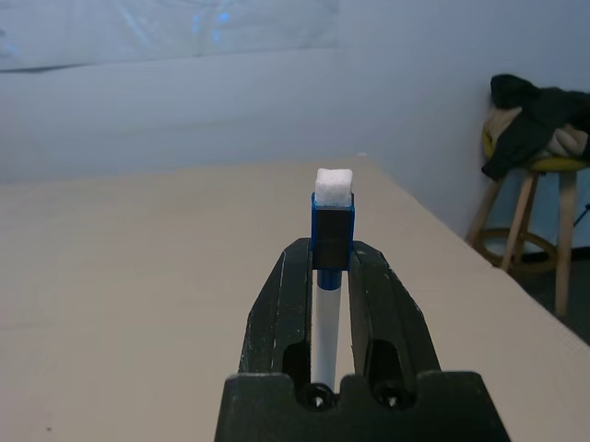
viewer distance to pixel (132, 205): 76.3 cm
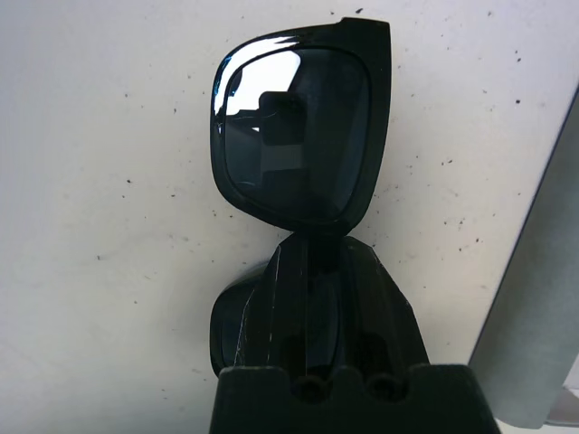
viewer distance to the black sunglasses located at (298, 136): 10.5 cm
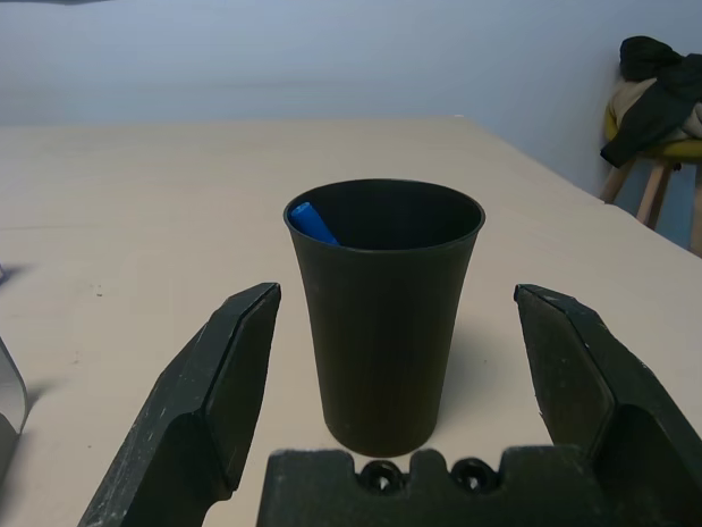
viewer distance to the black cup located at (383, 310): 16.8 cm
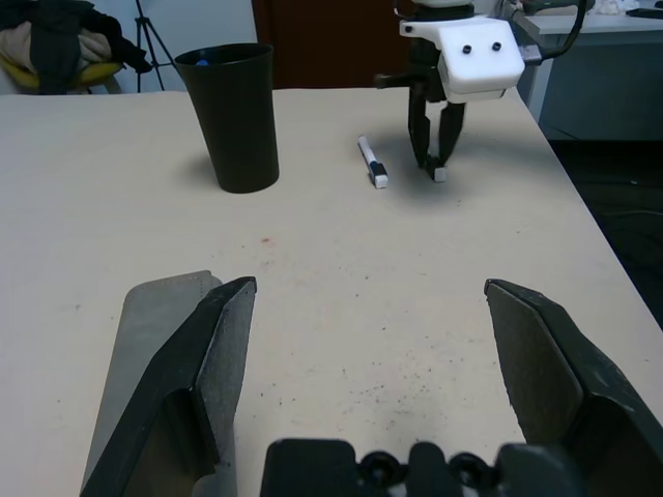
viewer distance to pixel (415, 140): 36.2 cm
